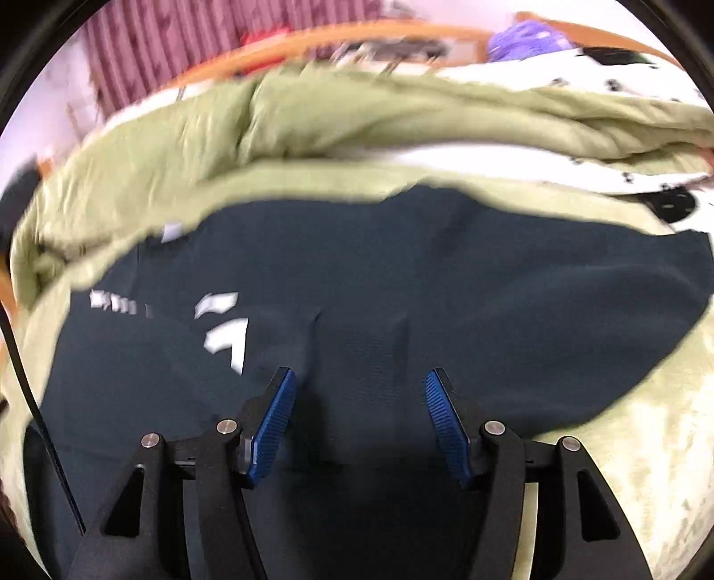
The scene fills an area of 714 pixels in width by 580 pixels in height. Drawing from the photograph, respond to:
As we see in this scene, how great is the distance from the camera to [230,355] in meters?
0.182

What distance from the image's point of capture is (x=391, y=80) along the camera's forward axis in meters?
0.333

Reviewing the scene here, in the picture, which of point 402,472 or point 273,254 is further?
point 273,254

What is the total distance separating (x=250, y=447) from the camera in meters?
0.067

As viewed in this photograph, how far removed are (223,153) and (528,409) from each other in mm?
516

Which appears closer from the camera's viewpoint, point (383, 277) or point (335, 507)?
point (335, 507)

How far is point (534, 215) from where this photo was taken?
0.756 ft

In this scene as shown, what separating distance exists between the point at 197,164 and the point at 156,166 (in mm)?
121

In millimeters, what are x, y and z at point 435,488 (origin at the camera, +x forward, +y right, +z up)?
(111, 37, -92)

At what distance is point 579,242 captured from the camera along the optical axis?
0.652 feet

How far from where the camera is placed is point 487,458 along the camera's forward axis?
0.066m

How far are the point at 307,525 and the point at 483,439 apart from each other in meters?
0.106

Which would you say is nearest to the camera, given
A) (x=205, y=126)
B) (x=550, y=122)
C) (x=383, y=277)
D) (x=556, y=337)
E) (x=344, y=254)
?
(x=556, y=337)

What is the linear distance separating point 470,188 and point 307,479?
1.022 feet

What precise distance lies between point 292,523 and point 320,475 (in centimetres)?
3.4

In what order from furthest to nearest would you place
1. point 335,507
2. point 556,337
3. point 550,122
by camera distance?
1. point 550,122
2. point 556,337
3. point 335,507

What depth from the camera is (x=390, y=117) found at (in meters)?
0.287

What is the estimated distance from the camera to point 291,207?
281mm

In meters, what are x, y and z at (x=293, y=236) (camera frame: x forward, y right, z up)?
(0.249, -0.065, 0.063)

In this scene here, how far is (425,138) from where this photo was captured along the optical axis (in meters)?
0.299

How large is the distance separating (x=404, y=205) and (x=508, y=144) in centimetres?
21.0

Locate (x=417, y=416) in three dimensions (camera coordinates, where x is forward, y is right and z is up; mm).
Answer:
(135, 29, -59)
